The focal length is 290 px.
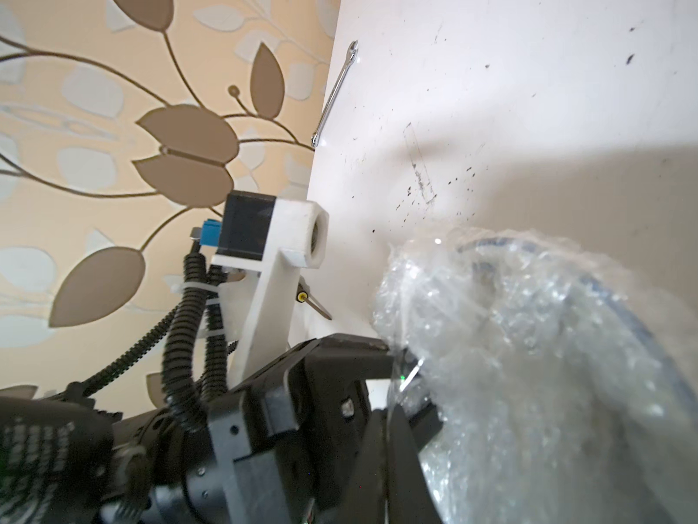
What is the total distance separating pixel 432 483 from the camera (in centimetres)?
12.7

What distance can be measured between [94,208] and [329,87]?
1.349 feet

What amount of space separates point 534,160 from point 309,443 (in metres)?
0.17

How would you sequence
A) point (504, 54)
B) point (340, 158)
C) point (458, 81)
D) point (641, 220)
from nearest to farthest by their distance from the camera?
1. point (641, 220)
2. point (504, 54)
3. point (458, 81)
4. point (340, 158)

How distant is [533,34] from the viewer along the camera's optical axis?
0.15m

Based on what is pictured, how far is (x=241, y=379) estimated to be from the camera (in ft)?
0.45

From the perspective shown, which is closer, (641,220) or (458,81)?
(641,220)

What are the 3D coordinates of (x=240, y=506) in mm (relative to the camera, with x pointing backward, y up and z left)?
(-113, -83, 39)

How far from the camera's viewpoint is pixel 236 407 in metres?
0.11

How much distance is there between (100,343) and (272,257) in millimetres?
578

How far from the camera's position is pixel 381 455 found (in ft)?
0.24

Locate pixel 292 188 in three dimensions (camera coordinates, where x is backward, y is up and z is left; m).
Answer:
(-0.613, 0.141, 0.110)

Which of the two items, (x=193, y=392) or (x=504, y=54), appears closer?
(x=193, y=392)

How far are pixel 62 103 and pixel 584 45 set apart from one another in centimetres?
62.1

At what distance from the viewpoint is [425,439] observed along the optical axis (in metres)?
0.13

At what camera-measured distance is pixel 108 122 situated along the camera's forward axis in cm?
48.2

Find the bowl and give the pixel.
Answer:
[592, 345]

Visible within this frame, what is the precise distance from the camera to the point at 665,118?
0.321 feet
